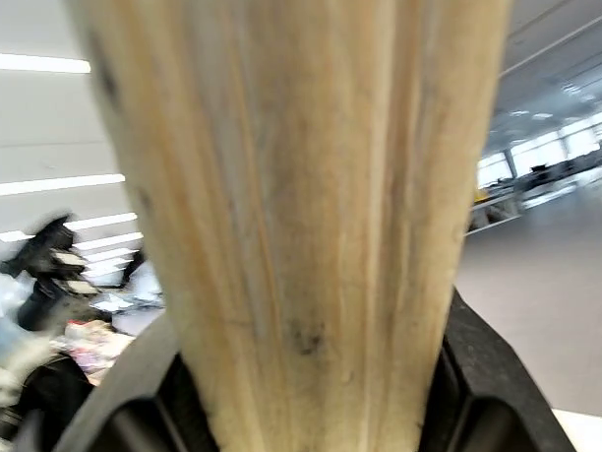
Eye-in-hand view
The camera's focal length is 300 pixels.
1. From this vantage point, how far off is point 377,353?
About 2.1 in.
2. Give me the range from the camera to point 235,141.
I'd estimate 1.7 in.
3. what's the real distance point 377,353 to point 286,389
roughly 0.8 in
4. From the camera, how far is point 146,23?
It's roughly 1.5 in from the lens.
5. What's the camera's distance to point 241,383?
It's about 2.3 in away.
